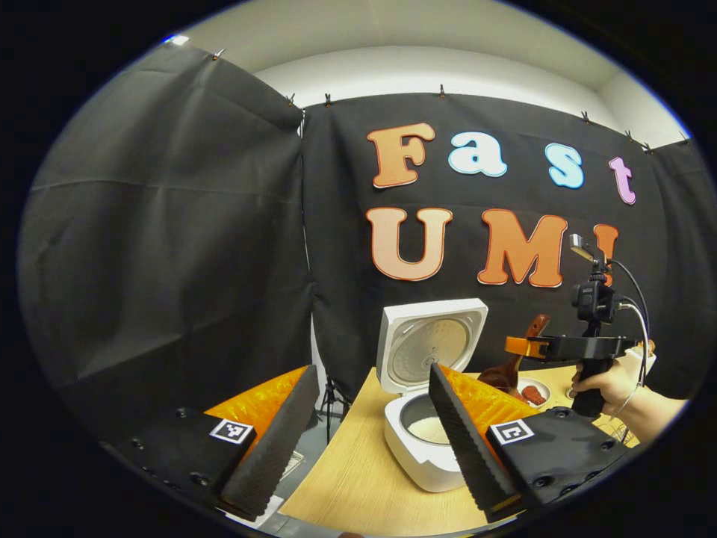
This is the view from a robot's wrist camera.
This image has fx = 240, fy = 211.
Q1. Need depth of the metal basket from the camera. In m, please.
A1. Not found

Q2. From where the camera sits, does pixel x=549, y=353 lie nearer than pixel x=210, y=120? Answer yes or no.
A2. Yes

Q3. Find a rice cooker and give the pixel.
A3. x=424, y=441

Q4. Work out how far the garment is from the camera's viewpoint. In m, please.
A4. Not in this picture

